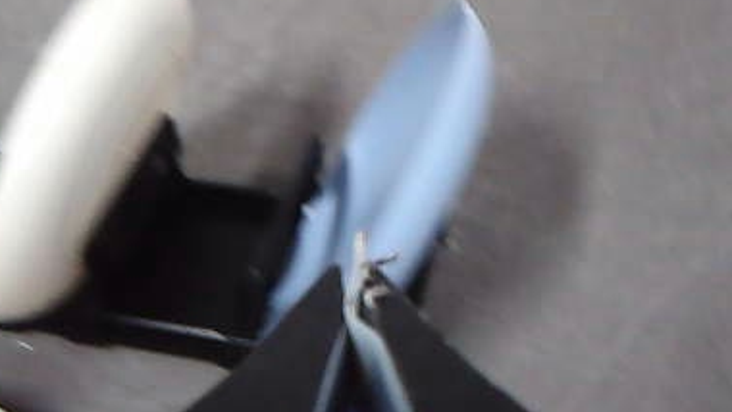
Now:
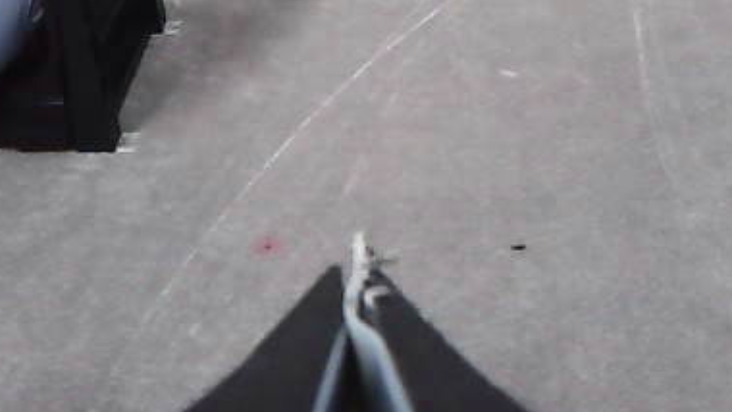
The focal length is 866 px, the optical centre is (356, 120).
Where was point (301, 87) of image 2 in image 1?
[570, 353]
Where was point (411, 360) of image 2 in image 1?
on the gripper
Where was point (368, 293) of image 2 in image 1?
on the gripper
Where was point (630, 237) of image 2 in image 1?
out of view
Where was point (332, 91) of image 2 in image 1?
[599, 365]
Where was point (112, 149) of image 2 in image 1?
hidden
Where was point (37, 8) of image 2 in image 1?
hidden
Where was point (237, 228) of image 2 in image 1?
out of view
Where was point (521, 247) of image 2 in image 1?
out of view
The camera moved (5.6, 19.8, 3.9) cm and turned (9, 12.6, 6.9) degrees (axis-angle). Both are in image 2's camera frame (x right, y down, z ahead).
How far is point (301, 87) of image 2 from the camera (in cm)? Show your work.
In image 1: (570, 353)
Lens distortion: small
Corrected for the turn = (570, 353) rotated by (-9, -12.6, -6.9) degrees = (417, 479)
Shift in y = 479 - 87 = 392 px
Pixels from centre = 479 - 120 = 359 px
Depth = (focal length * move down - pixels from centre * move ahead) / shift = (866 * 19.8 - 359 * 3.9) / 392 = (17146.8 - 1400.1) / 392 = 15746.7 / 392 = 40.2 cm
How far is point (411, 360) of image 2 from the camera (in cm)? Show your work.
In image 1: it moves with the camera, so can't triangulate
Depth ≈ 9.7 cm
